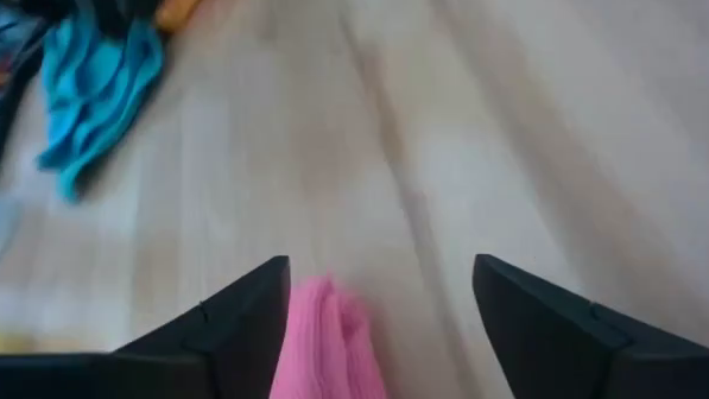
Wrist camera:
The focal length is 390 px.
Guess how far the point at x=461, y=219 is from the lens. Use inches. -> Approximately 5.8 inches.
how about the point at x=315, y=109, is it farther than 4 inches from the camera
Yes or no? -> yes
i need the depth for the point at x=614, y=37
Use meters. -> Roughly 0.144 meters.
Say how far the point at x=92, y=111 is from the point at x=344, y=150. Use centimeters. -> 29.7 centimeters
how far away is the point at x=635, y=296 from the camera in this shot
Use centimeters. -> Around 11.2 centimeters.
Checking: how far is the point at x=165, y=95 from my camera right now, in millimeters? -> The point at x=165, y=95 sits about 314 millimeters away.
